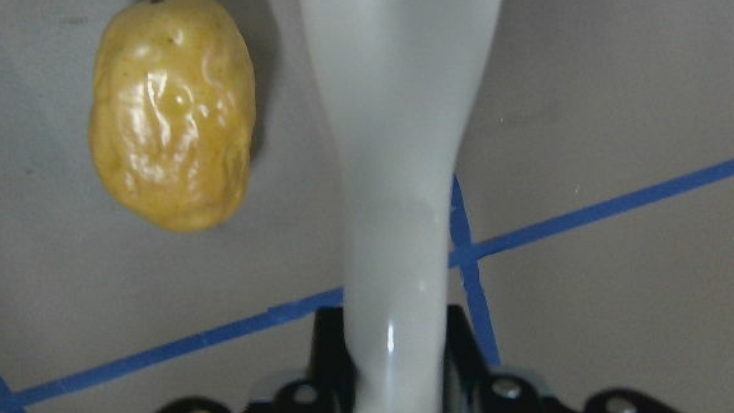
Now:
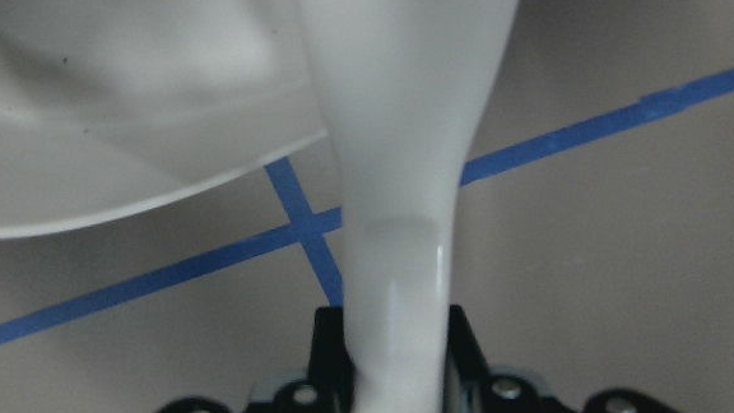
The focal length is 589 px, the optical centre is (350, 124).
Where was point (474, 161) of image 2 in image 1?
[142, 353]
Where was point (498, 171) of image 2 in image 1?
[164, 360]
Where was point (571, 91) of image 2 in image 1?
[212, 304]
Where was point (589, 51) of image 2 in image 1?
[222, 278]
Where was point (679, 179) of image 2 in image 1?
hidden
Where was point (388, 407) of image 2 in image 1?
moved
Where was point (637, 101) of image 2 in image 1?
[266, 311]
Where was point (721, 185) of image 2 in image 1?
hidden
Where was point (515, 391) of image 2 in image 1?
on the gripper
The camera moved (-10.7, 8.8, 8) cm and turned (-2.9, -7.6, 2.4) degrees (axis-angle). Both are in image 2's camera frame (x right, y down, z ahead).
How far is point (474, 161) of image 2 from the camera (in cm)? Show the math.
In image 1: (142, 353)
Lens distortion: small
Without the rotation = (142, 353) rotated by (2.9, 7.6, -2.4) degrees = (238, 318)
Shift in x = 238 - 474 = -236 px
Pixels from centre = 238 - 350 = -112 px
Depth = (focal length · move right - pixels from centre · move ahead) / shift = (589 · (-10.7) - (-112) · 8) / (-236) = (-6302.3 - (-896)) / (-236) = -5406.3 / (-236) = 22.9 cm
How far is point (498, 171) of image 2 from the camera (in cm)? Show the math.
In image 1: (164, 360)
Lens distortion: small
Without the rotation = (164, 360) rotated by (2.9, 7.6, -2.4) degrees = (258, 325)
Shift in x = 258 - 498 = -240 px
Pixels from centre = 258 - 350 = -92 px
Depth = (focal length · move right - pixels from centre · move ahead) / shift = (589 · (-10.7) - (-92) · 8) / (-240) = (-6302.3 - (-736)) / (-240) = -5566.3 / (-240) = 23.2 cm
